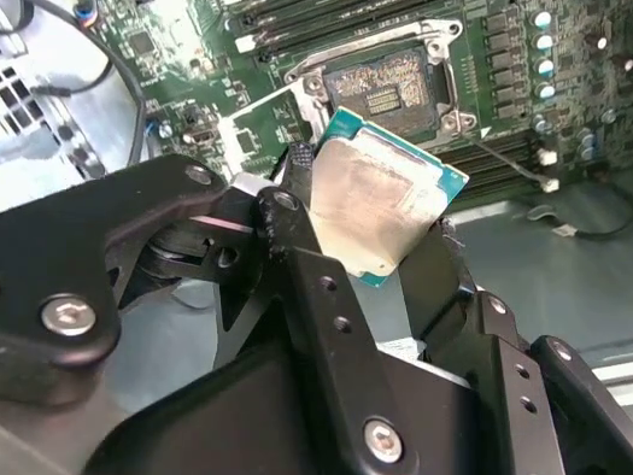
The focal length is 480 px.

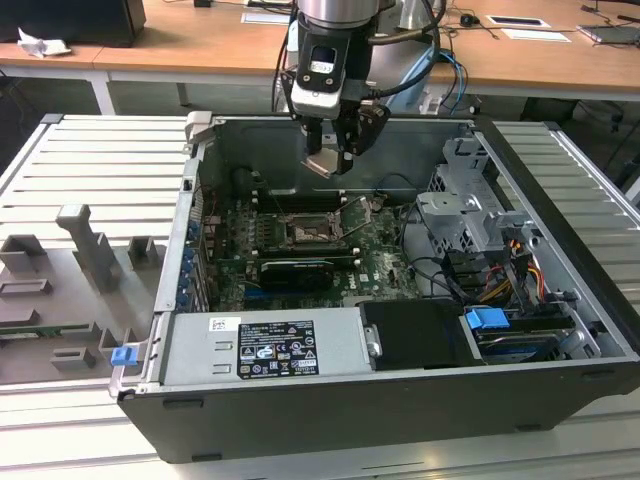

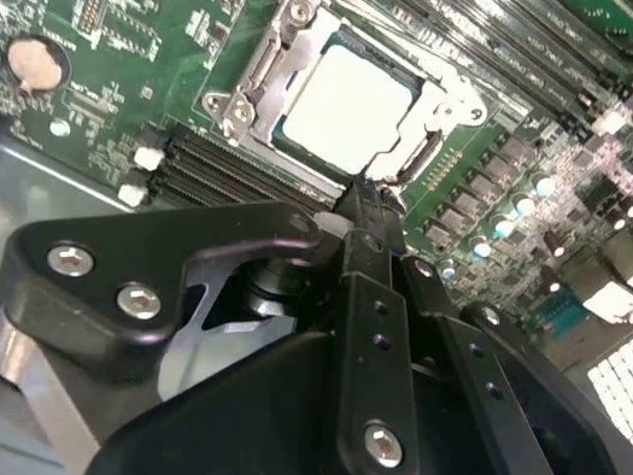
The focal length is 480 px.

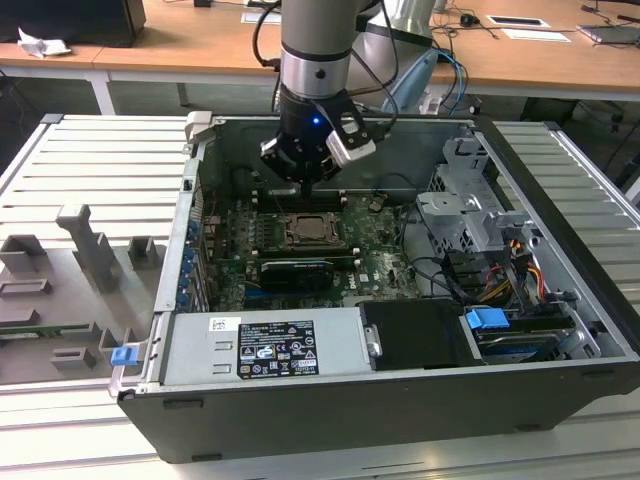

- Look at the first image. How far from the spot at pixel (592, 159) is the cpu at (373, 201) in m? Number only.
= 0.224
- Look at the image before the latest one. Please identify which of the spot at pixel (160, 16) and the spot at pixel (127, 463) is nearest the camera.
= spot at pixel (127, 463)
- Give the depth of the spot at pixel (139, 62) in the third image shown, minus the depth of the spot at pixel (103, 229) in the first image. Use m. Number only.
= 0.115
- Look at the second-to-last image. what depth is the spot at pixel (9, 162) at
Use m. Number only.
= 0.207
